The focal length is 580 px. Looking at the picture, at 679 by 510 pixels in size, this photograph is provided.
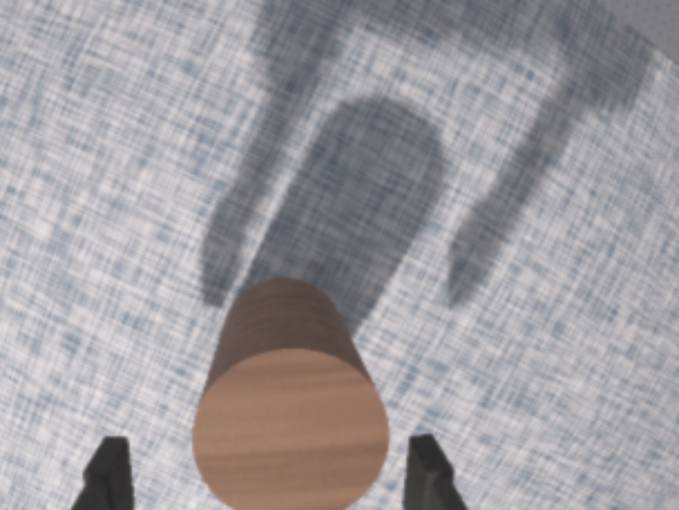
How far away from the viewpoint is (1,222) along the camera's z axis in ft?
0.57

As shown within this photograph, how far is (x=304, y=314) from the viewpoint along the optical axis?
139mm

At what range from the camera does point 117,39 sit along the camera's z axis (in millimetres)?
170

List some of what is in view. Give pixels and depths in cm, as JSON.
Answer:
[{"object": "cylinder", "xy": [289, 410], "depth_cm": 11.1}]

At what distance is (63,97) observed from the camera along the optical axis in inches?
6.69

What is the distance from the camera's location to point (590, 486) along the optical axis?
214 mm

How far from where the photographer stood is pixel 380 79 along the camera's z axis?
0.597ft
